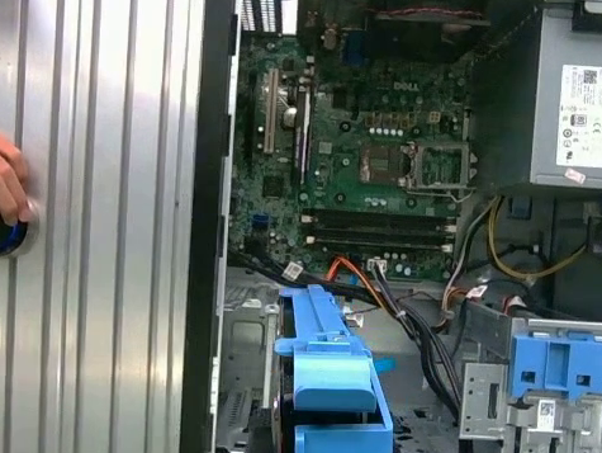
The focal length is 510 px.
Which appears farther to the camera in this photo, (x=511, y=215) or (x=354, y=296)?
(x=511, y=215)

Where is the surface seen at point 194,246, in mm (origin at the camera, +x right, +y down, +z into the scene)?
(-79, 15, 373)

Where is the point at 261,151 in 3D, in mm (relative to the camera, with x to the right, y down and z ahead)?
(-41, -78, 528)

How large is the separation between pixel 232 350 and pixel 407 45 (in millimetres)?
352

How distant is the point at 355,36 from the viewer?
500 millimetres

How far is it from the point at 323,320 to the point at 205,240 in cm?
23.3

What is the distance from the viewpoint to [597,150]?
1.300 feet

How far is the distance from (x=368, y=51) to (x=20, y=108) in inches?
15.01

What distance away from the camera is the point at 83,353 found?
548 millimetres

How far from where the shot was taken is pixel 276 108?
51.9 centimetres

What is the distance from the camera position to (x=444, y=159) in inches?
21.04

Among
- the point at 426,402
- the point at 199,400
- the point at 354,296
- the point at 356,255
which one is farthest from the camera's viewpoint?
the point at 426,402

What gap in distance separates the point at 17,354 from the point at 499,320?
501 mm

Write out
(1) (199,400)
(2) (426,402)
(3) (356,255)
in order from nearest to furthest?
(1) (199,400)
(3) (356,255)
(2) (426,402)

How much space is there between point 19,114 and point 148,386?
33.3 cm

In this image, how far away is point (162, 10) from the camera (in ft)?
1.798

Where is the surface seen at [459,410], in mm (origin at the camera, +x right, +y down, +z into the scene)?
(125, 145, 395)

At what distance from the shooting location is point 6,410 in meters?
0.545

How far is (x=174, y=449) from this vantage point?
21.58 inches

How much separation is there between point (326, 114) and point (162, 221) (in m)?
0.211

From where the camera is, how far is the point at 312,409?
0.111m

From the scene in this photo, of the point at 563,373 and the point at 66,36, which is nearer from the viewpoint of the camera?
the point at 563,373

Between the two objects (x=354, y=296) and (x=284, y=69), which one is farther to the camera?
(x=284, y=69)
